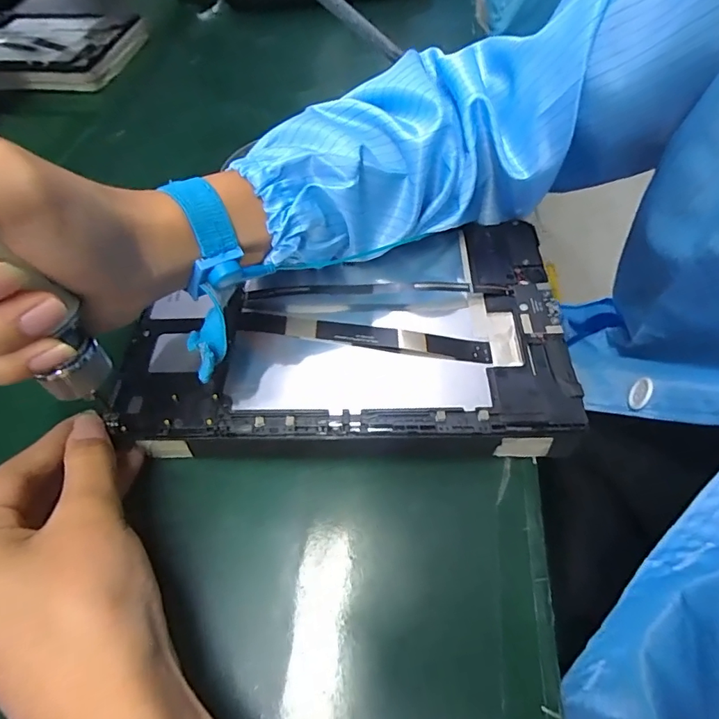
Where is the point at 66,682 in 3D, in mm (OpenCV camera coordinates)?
(-89, 98, 142)

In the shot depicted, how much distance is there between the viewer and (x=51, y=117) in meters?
0.55

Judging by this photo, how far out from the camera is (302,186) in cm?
23.1

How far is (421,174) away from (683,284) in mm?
153

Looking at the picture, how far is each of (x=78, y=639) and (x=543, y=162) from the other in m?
0.29

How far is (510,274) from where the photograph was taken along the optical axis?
0.28m

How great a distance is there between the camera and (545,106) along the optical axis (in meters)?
0.24

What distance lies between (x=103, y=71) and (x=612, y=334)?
604mm

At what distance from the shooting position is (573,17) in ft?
0.73

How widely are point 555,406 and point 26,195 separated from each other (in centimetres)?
22.3

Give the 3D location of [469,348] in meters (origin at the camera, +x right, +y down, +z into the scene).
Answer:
(0.059, -0.006, 0.251)

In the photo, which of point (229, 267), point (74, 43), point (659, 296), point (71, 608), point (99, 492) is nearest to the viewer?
point (71, 608)

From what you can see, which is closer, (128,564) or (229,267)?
(128,564)

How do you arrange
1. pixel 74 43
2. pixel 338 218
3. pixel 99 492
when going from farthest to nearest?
pixel 74 43 > pixel 338 218 > pixel 99 492

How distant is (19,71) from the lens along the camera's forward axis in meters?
0.52

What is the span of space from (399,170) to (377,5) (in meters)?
0.47

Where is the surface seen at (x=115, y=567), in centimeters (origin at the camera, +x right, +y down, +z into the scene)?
(-8.6, 7.3, 16.5)

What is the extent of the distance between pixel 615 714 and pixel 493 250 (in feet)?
0.95

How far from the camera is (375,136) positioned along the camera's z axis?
0.26 metres

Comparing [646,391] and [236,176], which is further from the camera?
[646,391]

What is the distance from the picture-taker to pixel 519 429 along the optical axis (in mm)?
223

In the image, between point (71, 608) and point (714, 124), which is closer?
point (71, 608)

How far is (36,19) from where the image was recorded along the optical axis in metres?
0.58
